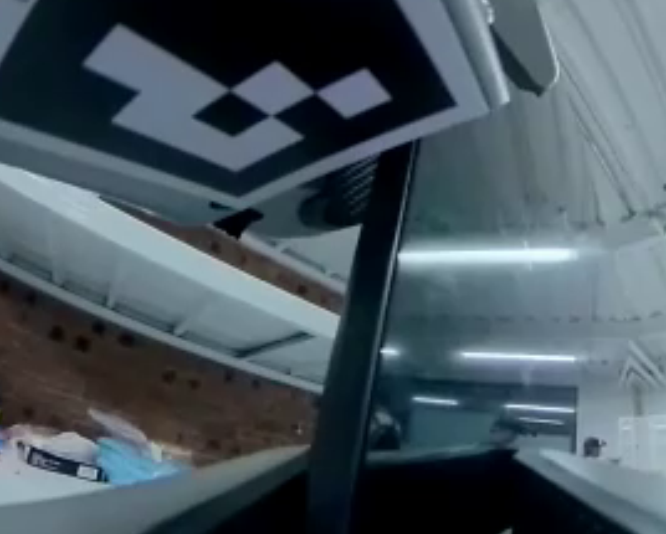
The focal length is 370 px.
Question: How far does point (127, 301) lie from the point of view of this shot, in millimeters?
Answer: 982

Question: what is distance of point (80, 202) to the camera
Use millimeters.
Answer: 554

Question: Does point (95, 453) lie farther from the camera than point (304, 341)?
Answer: Nope.

Question: Would point (289, 393) be farther from the viewpoint than point (659, 438)?
Answer: Nope.

